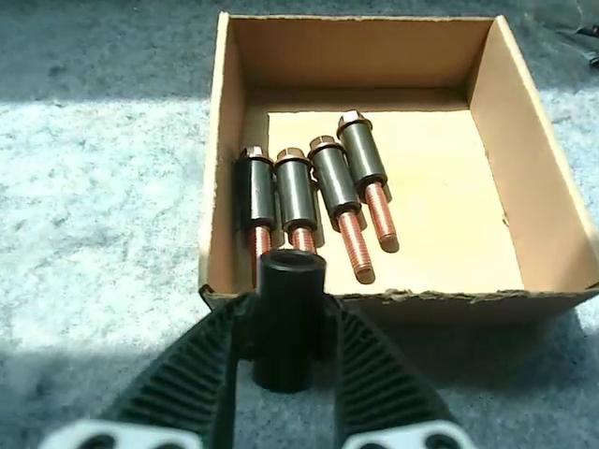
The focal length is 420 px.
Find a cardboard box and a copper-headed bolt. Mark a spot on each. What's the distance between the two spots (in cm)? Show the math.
Cardboard box: at (500, 242), depth ~ 21.6 cm
Copper-headed bolt: at (331, 172), depth ~ 21.5 cm
Difference in the image plane ~ 9.3 cm
Depth difference = 21.6 - 21.5 = 0.1 cm
Total distance = sqrt(difference in the image plane**2 + depth difference**2) = sqrt(9.3**2 + 0.1**2) = 9.3 cm
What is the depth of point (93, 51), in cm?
27.7
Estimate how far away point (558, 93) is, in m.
0.275
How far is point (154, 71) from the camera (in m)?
0.271
